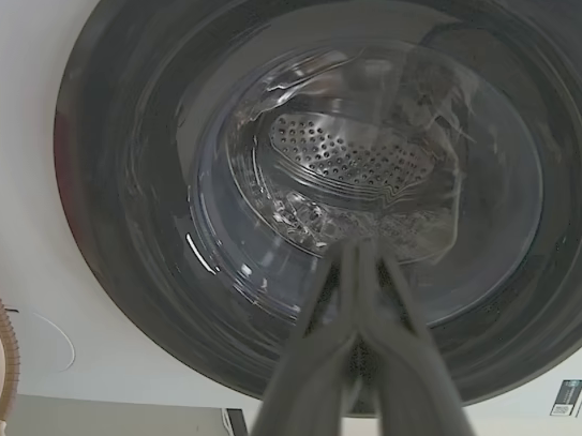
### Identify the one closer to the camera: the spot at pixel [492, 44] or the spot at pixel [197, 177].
The spot at pixel [492, 44].

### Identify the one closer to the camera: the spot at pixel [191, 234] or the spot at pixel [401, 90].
The spot at pixel [401, 90].

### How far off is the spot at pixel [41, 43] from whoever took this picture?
About 452 mm.

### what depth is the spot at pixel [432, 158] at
About 465 mm.

